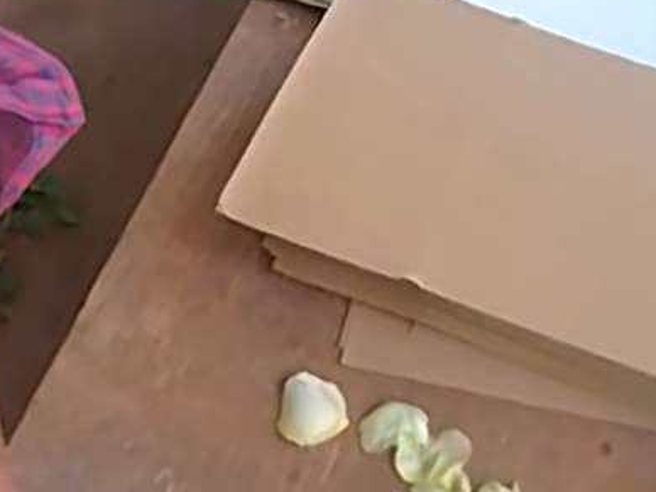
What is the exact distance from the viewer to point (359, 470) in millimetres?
570

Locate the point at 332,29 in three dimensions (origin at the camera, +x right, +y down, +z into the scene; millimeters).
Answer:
(4, -135, 653)

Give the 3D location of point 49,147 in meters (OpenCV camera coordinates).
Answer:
(-0.094, -0.034, 0.368)

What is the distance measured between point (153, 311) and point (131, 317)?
12 millimetres

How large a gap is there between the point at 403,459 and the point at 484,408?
5.6 centimetres

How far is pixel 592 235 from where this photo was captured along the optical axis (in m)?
0.590

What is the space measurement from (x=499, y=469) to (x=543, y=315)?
0.086 meters

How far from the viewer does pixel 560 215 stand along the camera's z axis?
59.4cm

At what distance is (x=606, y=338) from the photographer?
0.556 metres

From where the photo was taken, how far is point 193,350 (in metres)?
0.605

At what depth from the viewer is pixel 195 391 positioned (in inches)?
23.42

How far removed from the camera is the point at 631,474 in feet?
1.887

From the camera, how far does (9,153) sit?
0.351 meters

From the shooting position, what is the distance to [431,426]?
1.916 feet

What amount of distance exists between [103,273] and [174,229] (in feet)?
0.161

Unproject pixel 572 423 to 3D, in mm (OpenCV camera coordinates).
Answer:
(135, 96, 588)
